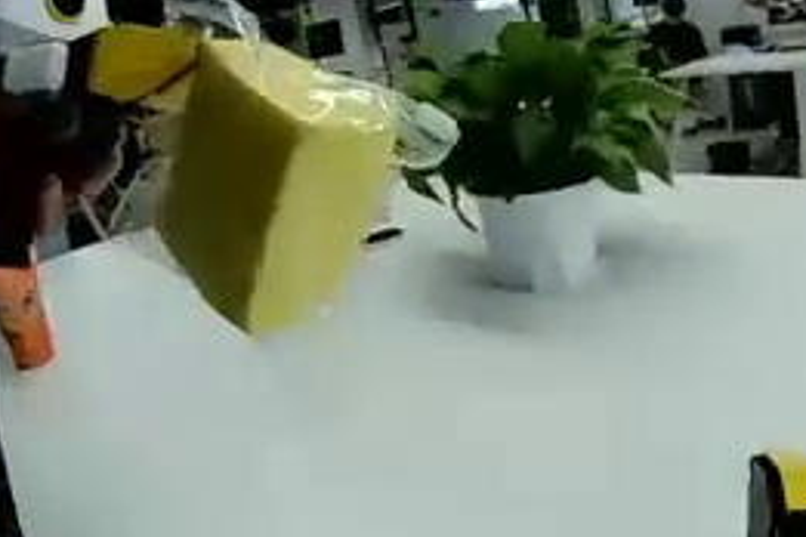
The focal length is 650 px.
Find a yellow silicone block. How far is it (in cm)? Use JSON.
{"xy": [285, 140], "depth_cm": 19.6}
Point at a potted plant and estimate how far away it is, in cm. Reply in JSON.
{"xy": [560, 118], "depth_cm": 70.8}
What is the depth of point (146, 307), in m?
1.024
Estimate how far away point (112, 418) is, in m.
0.650
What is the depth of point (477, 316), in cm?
74.5
